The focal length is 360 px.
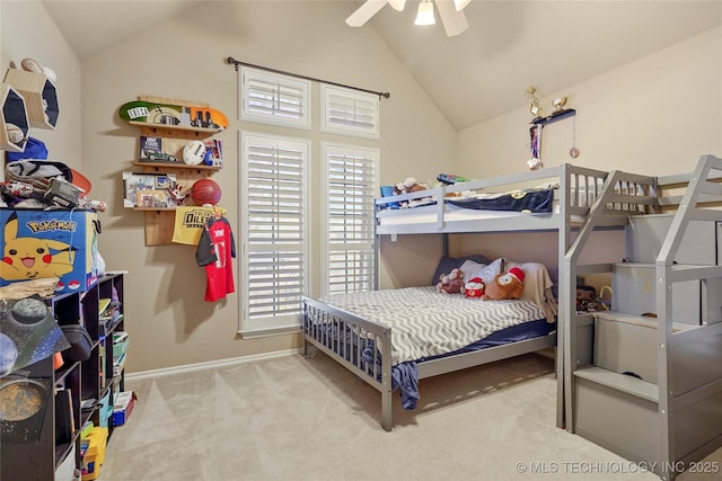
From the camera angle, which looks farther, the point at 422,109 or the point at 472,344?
the point at 422,109

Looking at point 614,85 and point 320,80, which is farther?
point 320,80

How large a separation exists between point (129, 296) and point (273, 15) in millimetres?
3014

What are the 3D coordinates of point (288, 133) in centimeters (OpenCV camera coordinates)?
(-75, -111, 371)

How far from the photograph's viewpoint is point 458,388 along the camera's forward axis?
292 cm

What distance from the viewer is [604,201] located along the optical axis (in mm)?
2400

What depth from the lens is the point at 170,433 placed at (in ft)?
7.38

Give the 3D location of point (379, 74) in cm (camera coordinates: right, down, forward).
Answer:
(22, -196, 426)

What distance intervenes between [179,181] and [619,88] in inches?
156

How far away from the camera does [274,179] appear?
3627 millimetres

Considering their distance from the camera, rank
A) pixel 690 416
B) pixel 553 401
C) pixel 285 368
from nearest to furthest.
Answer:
pixel 690 416 → pixel 553 401 → pixel 285 368

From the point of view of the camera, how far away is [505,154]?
4.16 m

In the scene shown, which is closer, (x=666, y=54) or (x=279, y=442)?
(x=279, y=442)

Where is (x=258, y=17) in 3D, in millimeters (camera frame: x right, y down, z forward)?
(-1007, -2202, 3543)

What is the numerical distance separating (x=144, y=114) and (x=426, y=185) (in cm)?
287

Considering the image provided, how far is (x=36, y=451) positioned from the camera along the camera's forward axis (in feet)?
4.50

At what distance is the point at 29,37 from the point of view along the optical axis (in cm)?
201

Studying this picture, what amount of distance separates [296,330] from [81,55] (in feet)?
9.88

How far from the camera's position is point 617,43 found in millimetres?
2949

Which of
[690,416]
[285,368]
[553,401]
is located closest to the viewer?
[690,416]

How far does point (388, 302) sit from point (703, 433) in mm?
2195

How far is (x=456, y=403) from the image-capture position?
8.70 ft

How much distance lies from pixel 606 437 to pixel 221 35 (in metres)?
4.34
